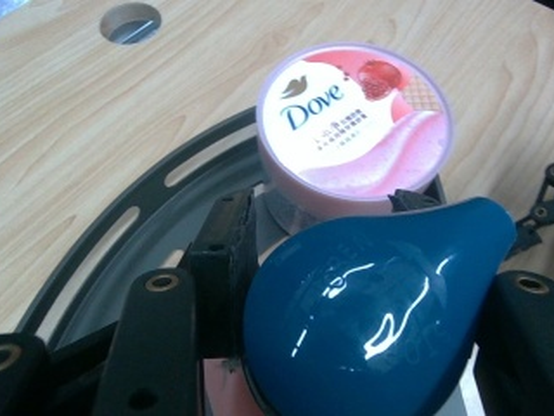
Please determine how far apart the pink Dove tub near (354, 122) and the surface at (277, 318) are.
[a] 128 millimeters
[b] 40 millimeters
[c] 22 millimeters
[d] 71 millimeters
[a]
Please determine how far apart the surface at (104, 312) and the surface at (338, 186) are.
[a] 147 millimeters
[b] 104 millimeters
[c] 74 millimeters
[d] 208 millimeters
[a]
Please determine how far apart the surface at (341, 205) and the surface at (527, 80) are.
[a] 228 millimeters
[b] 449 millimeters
[a]
